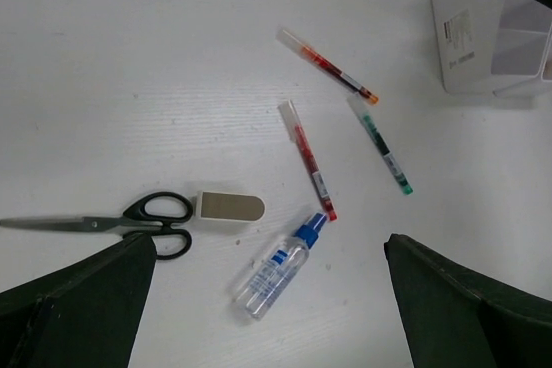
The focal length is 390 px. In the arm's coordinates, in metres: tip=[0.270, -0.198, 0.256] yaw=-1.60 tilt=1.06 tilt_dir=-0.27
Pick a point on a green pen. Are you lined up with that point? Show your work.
Green pen: pixel (357, 104)
Going straight down, the gripper lands at: (180, 245)
Gap right in the picture ~ 0.203 m
Gap up in the picture ~ 0.166 m
Picture right, in the arm's axes = (cos(yaw), sin(yaw)) = (cos(-1.60), sin(-1.60)) = (-0.029, -1.000)
Picture up, in the arm's axes = (-sin(yaw), cos(yaw)) = (1.000, -0.029)
Move = gap right * picture right + gap up * picture up = 0.203 * (-0.029, -1.000) + 0.166 * (1.000, -0.029) = (0.160, -0.208) m
Target = tip + move = (0.270, -0.198) + (0.160, -0.208) = (0.430, -0.406) m
Distance to move = sqrt(0.160**2 + (-0.208)**2) = 0.262 m
Lined up (within 0.02 m)? 0.262 >= 0.02, so no
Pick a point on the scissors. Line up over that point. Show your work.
Scissors: pixel (135, 221)
Going straight down, the gripper lands at: (180, 245)
Gap right in the picture ~ -0.042 m
Gap up in the picture ~ 0.022 m
Picture right, in the arm's axes = (cos(yaw), sin(yaw)) = (cos(-1.60), sin(-1.60)) = (-0.029, -1.000)
Picture up, in the arm's axes = (-sin(yaw), cos(yaw)) = (1.000, -0.029)
Move = gap right * picture right + gap up * picture up = -0.042 * (-0.029, -1.000) + 0.022 * (1.000, -0.029) = (0.023, 0.041) m
Target = tip + move = (0.270, -0.198) + (0.023, 0.041) = (0.293, -0.157) m
Distance to move = sqrt(0.023**2 + 0.041**2) = 0.047 m
Lined up already (within 0.02 m)? 0.047 >= 0.02, so no
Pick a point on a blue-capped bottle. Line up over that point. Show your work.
Blue-capped bottle: pixel (290, 254)
Going straight down, the gripper lands at: (180, 245)
Gap right in the picture ~ 0.106 m
Gap up in the picture ~ -0.010 m
Picture right, in the arm's axes = (cos(yaw), sin(yaw)) = (cos(-1.60), sin(-1.60)) = (-0.029, -1.000)
Picture up, in the arm's axes = (-sin(yaw), cos(yaw)) = (1.000, -0.029)
Move = gap right * picture right + gap up * picture up = 0.106 * (-0.029, -1.000) + (-0.010) * (1.000, -0.029) = (-0.013, -0.106) m
Target = tip + move = (0.270, -0.198) + (-0.013, -0.106) = (0.257, -0.304) m
Distance to move = sqrt((-0.013)**2 + (-0.106)**2) = 0.107 m
Lined up already (within 0.02 m)? 0.107 >= 0.02, so no
